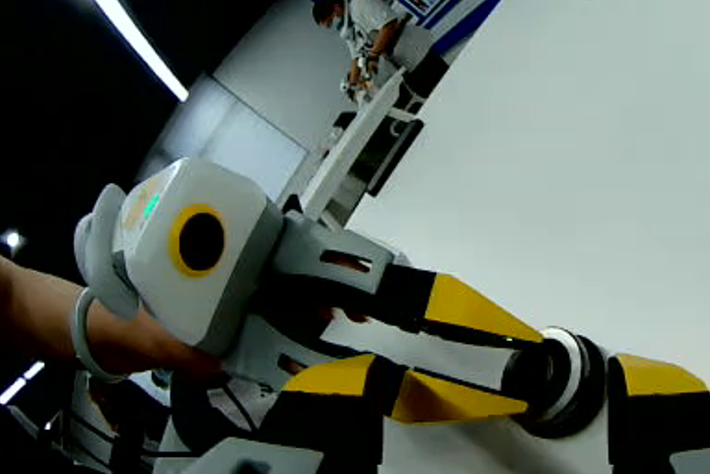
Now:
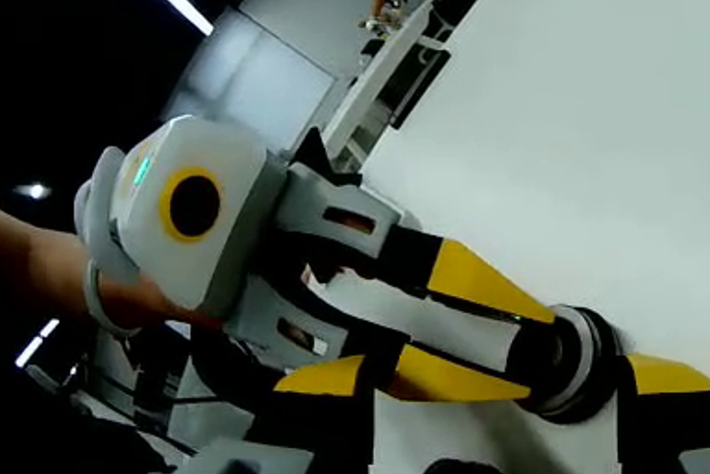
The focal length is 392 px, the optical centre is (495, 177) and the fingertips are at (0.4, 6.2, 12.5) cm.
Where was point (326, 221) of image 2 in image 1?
[323, 263]
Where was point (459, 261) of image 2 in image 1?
[453, 292]
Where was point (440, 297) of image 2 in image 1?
[436, 327]
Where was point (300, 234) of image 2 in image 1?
[298, 275]
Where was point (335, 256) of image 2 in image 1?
[334, 295]
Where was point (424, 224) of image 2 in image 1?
[416, 264]
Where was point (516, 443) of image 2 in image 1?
[515, 469]
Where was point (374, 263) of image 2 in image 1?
[372, 299]
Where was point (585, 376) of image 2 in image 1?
[576, 387]
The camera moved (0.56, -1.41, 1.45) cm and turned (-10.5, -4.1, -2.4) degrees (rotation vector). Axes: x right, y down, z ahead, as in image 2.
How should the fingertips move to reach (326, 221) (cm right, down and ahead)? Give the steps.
Match in image 1: (323, 263)
Lens distortion: too large to triangulate
Estimated depth ≈ 14.7 cm
Right of the camera ≈ -6.8 cm
Down from the camera ≈ 1.7 cm
From the fingertips = (right, down, depth) − fingertips = (-6.8, 1.7, 14.7) − (0.4, 6.2, 12.5) = (-7.2, -4.5, 2.2) cm
Between the fingers? no
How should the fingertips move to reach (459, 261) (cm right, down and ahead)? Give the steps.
Match in image 1: (453, 292)
Lens distortion: small
Without the rotation = (453, 292) rotated by (10.5, 4.1, 2.4) degrees = (479, 216)
Shift in y = 216 − 261 = -45 px
Pixels from centre = 216 − 177 = 39 px
Depth = (focal length × move down − pixels from centre × move ahead) / shift = (392 × (-1.41) − 39 × 1.45) / (-45) = (-552.72 − 56.55) / (-45) = -609.27 / (-45) = 13.5 cm
Right of the camera = (x − centre x) × depth / focal length = (459 − 495) × 13.5 / 392 = -1.2 cm
Down from the camera = (y − centre y) × depth / focal length = (261 − 177) × 13.5 / 392 = 2.9 cm
From the fingertips = (right, down, depth) − fingertips = (-1.2, 2.9, 13.5) − (0.4, 6.2, 12.5) = (-1.6, -3.3, 1.0) cm
Between the fingers? no
